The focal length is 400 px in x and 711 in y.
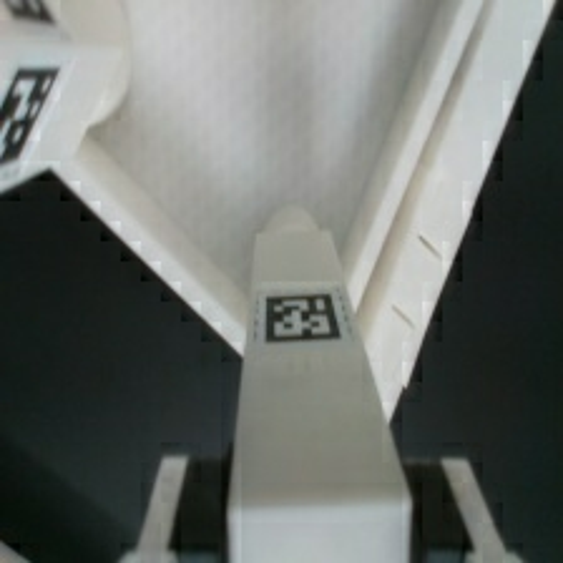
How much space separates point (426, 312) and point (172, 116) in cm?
12.3

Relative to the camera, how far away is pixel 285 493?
0.210ft

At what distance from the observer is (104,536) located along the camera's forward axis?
0.22m

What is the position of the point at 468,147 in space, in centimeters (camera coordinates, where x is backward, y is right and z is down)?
(-16.2, 7.4, -3.0)

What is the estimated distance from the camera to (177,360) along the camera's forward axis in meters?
0.20

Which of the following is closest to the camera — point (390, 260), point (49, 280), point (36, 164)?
point (36, 164)

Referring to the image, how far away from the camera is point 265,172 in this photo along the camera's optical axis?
18.7 centimetres

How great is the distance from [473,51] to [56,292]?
7.77 inches

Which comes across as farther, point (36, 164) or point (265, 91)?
point (265, 91)

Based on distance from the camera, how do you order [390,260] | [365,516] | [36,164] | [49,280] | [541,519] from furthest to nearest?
[541,519]
[49,280]
[390,260]
[36,164]
[365,516]

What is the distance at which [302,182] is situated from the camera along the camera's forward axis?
7.40 inches

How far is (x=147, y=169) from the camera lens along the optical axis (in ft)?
0.60

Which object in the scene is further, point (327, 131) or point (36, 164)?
point (327, 131)

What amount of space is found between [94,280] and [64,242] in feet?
0.05

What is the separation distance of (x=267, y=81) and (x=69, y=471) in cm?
15.3

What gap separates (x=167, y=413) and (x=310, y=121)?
11.1 centimetres

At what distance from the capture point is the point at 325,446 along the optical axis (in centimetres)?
7.1

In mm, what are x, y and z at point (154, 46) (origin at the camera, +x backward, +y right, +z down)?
(-176, -58, -57)

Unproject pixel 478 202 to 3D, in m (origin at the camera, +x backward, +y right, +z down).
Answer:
(-0.195, 0.095, -0.021)

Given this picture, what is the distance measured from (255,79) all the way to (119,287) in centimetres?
8.7

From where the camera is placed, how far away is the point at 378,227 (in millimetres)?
166

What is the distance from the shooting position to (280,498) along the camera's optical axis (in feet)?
0.21
